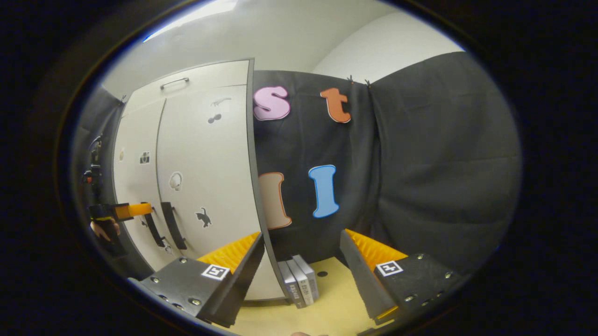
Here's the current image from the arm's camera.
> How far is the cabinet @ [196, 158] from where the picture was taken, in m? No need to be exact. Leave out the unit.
0.31
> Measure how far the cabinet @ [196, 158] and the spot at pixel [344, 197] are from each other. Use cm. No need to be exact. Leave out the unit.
74
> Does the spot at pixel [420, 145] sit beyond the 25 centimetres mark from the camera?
Yes
